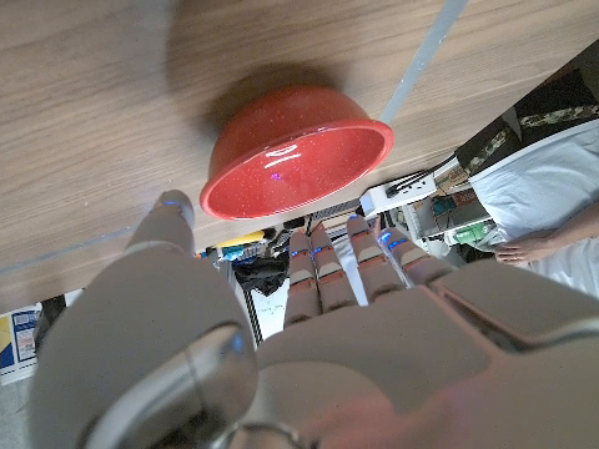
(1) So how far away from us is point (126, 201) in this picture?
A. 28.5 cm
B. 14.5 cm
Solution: A.
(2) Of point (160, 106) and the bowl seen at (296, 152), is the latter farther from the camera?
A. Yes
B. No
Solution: A.
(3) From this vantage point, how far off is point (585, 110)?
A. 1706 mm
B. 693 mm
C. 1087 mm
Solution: C.
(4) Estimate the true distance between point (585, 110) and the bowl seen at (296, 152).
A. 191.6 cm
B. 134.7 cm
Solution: B.
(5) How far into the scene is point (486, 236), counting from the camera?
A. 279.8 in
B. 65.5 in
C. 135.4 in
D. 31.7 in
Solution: B.
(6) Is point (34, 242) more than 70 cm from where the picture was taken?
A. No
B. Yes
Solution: A.
